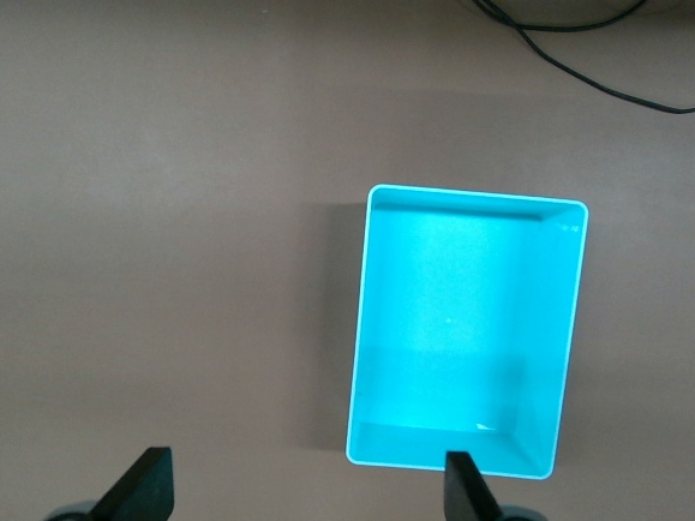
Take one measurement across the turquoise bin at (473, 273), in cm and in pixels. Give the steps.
True size ≈ 25.9 cm
Opposite edges: (358, 322), (570, 341)
Size in pixels = √((570 - 358)² + (341 - 322)²) = 213 px
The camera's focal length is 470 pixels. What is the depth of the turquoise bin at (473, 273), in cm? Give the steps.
Distance = focal length × true size / size in pixels = 470 × 25.9 / 213 = 57.2 cm
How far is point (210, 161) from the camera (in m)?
0.609
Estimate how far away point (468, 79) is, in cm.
59.3
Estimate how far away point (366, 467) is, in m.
0.645
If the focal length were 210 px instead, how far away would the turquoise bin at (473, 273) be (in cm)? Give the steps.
Distance = focal length × true size / size in pixels = 210 × 25.9 / 213 = 25.5 cm
